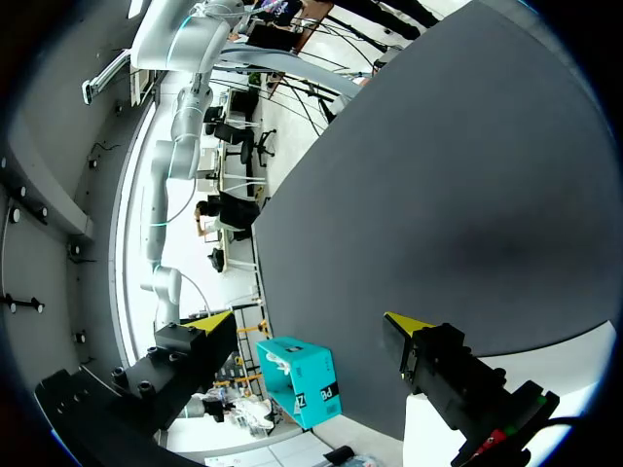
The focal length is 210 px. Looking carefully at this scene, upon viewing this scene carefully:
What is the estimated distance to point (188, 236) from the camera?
9.971ft

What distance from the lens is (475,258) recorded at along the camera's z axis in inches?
10.21

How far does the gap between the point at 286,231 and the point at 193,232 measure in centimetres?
291.6

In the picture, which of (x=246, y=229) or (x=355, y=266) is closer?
(x=355, y=266)

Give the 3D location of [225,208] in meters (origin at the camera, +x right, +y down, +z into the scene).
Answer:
(-1.019, -0.363, 2.331)

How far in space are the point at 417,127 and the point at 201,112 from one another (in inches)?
27.88

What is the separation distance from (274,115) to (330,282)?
10.907ft

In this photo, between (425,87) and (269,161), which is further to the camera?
(269,161)

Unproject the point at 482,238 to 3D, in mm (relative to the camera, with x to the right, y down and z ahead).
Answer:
(282, 0, 248)

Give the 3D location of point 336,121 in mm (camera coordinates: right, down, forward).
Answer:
(82, -359, 551)

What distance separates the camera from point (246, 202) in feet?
8.799

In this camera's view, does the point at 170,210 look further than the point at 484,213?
Yes

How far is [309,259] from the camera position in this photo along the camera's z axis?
2.344 feet

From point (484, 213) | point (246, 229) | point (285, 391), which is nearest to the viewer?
point (484, 213)

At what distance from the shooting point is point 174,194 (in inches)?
123.03

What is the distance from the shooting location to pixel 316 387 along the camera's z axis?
0.544m

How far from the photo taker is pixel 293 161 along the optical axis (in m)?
2.457

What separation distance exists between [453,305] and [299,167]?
0.678 metres

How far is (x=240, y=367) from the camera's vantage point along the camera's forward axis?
8.098 ft

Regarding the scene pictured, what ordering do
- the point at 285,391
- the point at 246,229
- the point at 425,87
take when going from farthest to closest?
the point at 246,229
the point at 285,391
the point at 425,87

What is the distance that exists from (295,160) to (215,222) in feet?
4.071

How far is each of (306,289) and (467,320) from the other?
56.0cm

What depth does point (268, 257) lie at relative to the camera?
1.070 meters
